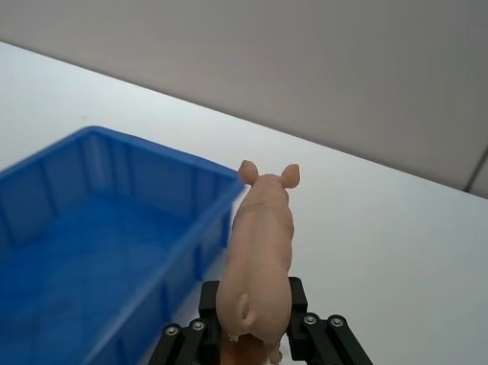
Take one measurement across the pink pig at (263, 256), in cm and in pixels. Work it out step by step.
Actual span ≈ 2.7 cm
Edge pixels: (227, 253), (290, 259)
Span in the image = √((290 - 227)² + (259 - 253)²) = 63 px
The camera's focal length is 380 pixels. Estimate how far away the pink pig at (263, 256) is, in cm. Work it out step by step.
Distance = focal length × actual span / span in the image = 380 × 2.7 / 63 = 16.3 cm
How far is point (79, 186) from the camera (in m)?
0.379
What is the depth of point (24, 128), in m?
0.507
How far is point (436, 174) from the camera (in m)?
0.486
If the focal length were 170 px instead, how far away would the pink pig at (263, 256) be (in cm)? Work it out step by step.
Distance = focal length × actual span / span in the image = 170 × 2.7 / 63 = 7.3 cm
